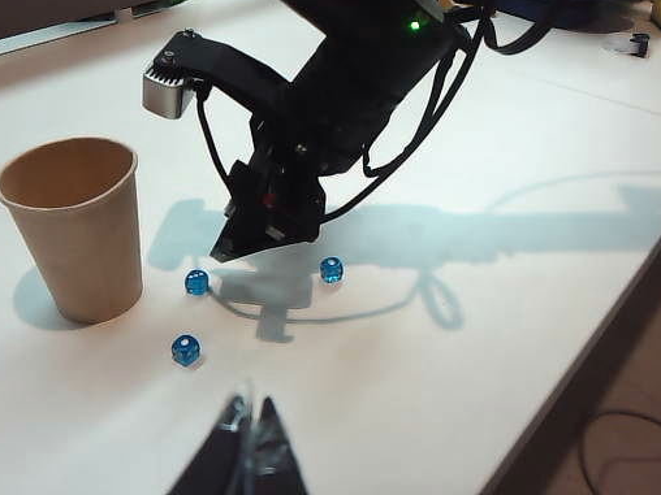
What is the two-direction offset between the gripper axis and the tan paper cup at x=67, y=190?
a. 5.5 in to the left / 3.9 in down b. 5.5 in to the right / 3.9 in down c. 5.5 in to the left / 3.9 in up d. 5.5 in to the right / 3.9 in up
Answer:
a.
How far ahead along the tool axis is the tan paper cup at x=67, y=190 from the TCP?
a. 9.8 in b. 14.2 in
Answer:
a.
